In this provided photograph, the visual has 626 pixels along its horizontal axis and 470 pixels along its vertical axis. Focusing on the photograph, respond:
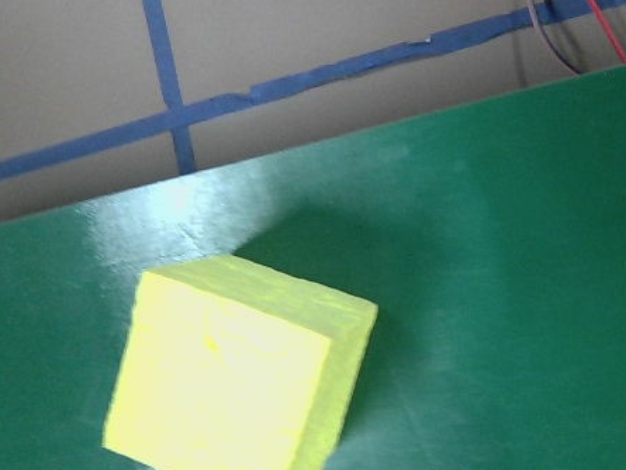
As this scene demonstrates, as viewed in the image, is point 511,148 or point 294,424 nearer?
point 294,424

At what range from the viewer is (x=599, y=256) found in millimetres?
211

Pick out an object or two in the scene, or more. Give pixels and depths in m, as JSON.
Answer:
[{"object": "block", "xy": [239, 390], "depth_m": 0.193}]

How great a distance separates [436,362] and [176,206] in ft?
0.381

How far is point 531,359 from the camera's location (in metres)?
0.219

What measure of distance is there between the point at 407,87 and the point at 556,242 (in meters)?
0.114

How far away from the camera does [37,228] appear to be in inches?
11.05

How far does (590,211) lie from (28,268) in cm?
22.5

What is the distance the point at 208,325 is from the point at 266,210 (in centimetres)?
6.5

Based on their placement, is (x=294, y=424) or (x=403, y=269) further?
(x=403, y=269)

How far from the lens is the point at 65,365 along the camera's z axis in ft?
0.926

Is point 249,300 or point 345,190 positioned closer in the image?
point 249,300

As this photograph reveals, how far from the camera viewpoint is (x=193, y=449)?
7.87 inches

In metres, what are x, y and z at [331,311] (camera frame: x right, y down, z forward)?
(0.006, 0.025, 0.211)

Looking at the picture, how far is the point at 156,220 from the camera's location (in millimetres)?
262

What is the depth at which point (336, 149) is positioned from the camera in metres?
0.237

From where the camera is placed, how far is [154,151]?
340 millimetres

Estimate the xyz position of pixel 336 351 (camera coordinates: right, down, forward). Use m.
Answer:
(0.007, 0.035, 0.193)
